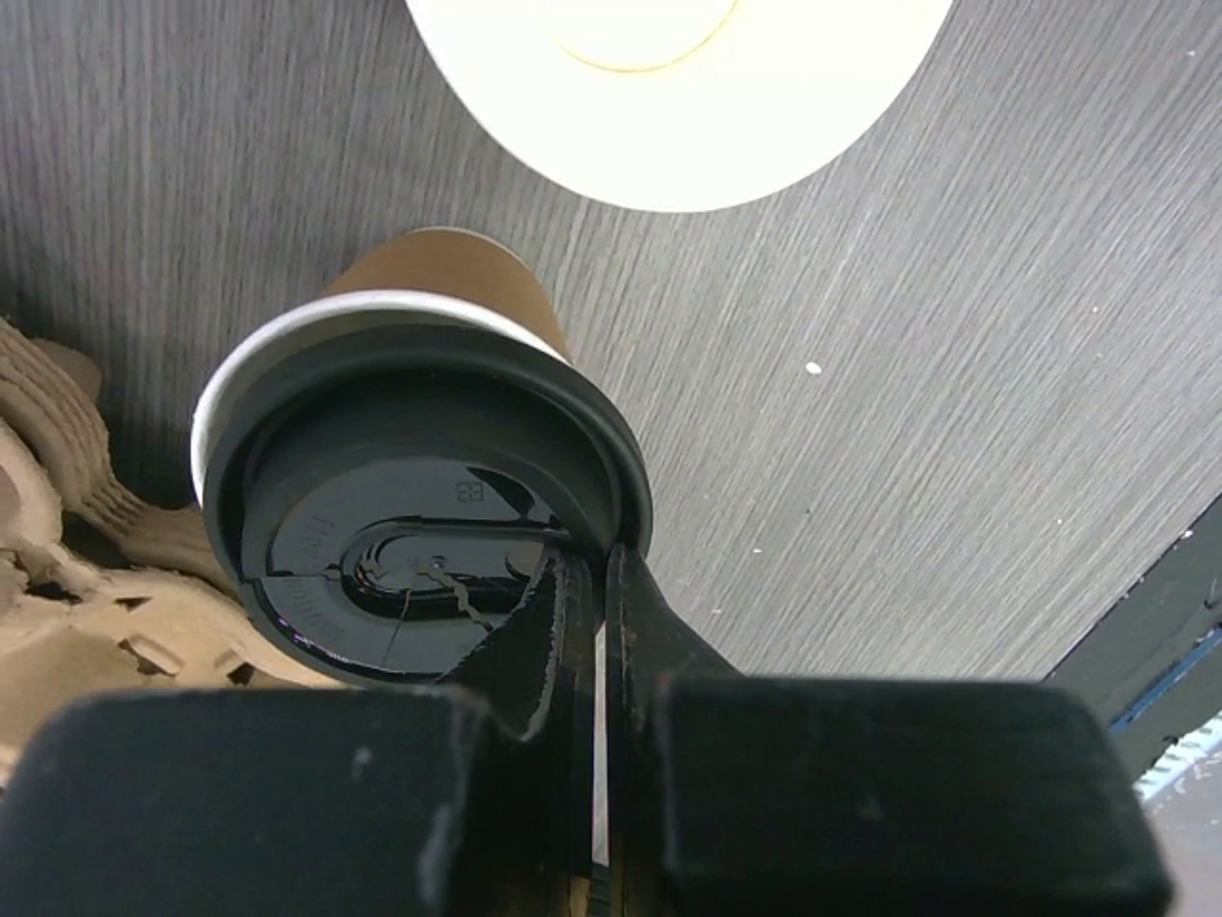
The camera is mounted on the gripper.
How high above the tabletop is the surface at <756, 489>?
~0 millimetres

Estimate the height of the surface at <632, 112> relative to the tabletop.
~88 millimetres

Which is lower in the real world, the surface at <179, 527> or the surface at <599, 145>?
the surface at <179, 527>

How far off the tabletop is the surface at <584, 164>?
~90 millimetres

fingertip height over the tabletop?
~110 millimetres

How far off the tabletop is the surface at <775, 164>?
~91 millimetres

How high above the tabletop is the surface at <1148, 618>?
~0 millimetres

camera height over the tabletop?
~224 millimetres

